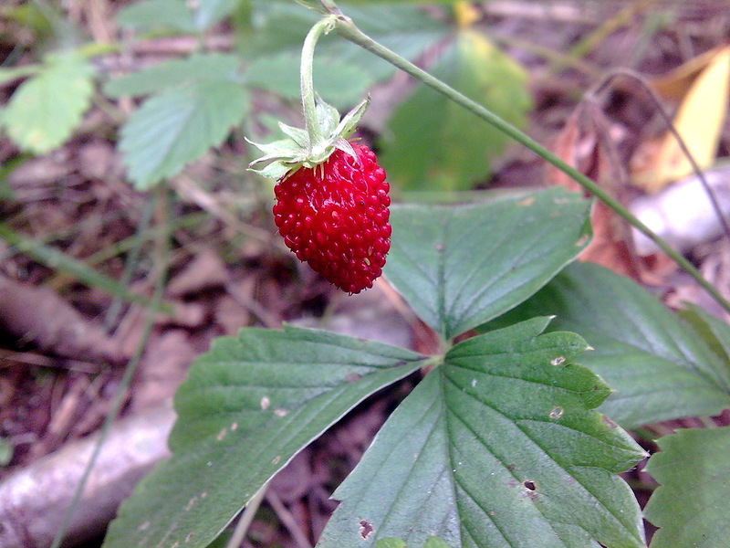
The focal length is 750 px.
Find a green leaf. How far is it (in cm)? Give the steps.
Pixel: (482, 255)
Endpoints: (392, 282), (586, 222)
Span in the image = √((586 − 392)² + (282 − 222)²) = 203 px
Physical span ≈ 2.4 cm
Depth = focal length × physical span / span in the image = 750 × 2.4 / 203 = 8.9 cm
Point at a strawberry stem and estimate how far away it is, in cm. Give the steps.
Pixel: (309, 80)
Endpoints: (309, 150), (317, 22)
Span in the image = √((317 − 309)² + (150 − 22)²) = 128 px
Physical span ≈ 1.2 cm
Depth = focal length × physical span / span in the image = 750 × 1.2 / 128 = 7.0 cm
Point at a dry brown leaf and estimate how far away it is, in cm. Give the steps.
Pixel: (604, 172)
Endpoints: (577, 110), (619, 272)
Span in the image = √((619 − 577)² + (272 − 110)²) = 167 px
Physical span ≈ 2.4 cm
Depth = focal length × physical span / span in the image = 750 × 2.4 / 167 = 10.8 cm
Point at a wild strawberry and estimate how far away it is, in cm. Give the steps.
Pixel: (330, 197)
Endpoints: (305, 110), (358, 292)
Span in the image = √((358 − 305)² + (292 − 110)²) = 190 px
Physical span ≈ 1.8 cm
Depth = focal length × physical span / span in the image = 750 × 1.8 / 190 = 7.1 cm
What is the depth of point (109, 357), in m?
0.120
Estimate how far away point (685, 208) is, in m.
0.119
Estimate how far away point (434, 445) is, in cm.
7.3
